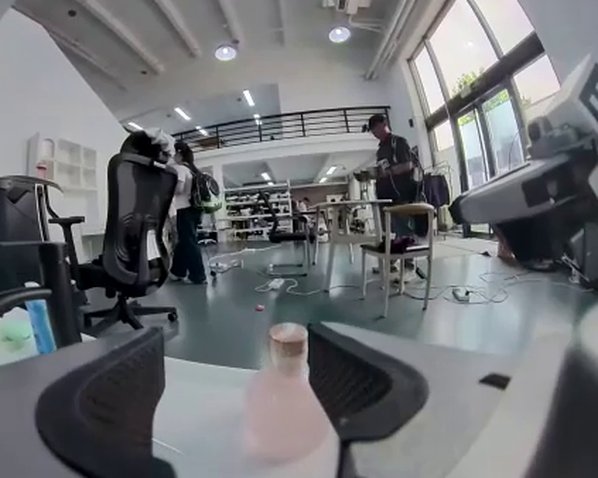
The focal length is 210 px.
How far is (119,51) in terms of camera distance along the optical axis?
3093mm

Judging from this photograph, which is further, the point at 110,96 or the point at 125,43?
the point at 110,96

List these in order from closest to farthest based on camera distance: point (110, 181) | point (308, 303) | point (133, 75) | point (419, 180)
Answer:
1. point (110, 181)
2. point (308, 303)
3. point (419, 180)
4. point (133, 75)

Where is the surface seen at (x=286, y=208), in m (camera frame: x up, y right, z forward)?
(0.897, -0.358, 6.285)

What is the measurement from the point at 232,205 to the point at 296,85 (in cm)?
397.3

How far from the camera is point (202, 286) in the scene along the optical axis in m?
2.035

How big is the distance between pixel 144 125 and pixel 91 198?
5.638 meters

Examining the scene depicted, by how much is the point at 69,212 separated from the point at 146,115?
228.35 inches

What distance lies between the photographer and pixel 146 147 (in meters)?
0.817

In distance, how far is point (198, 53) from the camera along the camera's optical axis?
4.407 m

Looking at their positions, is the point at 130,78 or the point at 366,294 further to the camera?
the point at 130,78

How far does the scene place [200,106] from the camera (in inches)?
221.59

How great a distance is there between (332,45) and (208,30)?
3.554 meters

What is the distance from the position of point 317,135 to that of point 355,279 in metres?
4.672

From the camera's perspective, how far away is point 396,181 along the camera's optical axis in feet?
6.266

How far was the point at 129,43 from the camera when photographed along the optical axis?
295.1 cm

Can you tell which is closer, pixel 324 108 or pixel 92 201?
pixel 92 201

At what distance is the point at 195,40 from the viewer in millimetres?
3997

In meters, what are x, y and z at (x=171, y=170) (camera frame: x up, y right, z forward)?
(0.402, -0.721, 1.041)

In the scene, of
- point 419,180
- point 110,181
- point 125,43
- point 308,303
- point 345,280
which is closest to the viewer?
point 110,181

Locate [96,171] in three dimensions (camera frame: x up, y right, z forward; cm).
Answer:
(96.7, -283.9, 207.2)

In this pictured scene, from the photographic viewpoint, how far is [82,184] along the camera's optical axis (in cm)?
179.7

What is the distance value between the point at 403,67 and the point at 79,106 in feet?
23.103
